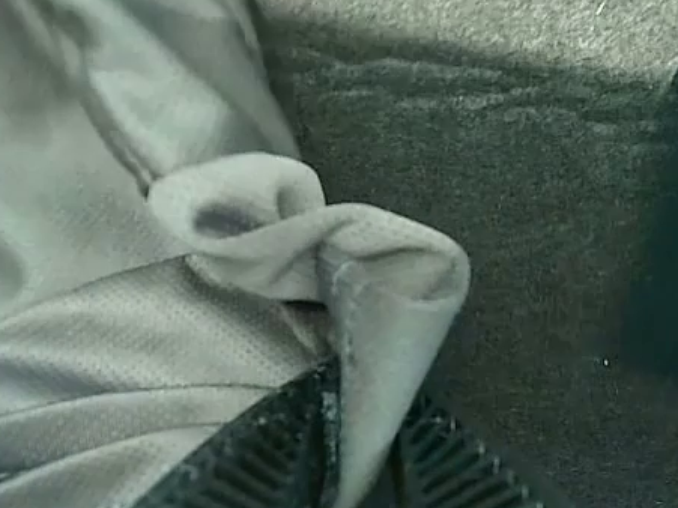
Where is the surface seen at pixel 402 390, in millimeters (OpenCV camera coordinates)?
(11, 25, 123)

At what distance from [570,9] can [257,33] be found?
0.084 meters

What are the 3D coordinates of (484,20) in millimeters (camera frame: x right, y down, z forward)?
(39, -62, 182)

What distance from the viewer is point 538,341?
20.8 cm

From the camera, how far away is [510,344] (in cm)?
21.0

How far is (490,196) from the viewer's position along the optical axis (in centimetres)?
19.6

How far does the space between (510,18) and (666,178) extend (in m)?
0.063

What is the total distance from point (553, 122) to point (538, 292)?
5.1 cm

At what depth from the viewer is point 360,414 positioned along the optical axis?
4.83 inches

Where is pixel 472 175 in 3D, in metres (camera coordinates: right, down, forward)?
(0.039, -0.023, 0.195)

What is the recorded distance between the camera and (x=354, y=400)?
124mm

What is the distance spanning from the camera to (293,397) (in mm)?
121

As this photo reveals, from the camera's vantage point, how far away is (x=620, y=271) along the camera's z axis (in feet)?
0.653

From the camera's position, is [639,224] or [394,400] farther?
[639,224]

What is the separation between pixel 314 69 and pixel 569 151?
75mm

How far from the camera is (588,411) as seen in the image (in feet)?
0.701

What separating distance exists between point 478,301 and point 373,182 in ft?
0.160

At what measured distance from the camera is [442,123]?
0.192 meters

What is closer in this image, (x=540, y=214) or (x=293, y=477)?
(x=293, y=477)

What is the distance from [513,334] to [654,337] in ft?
0.140

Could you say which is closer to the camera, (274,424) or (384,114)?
(274,424)
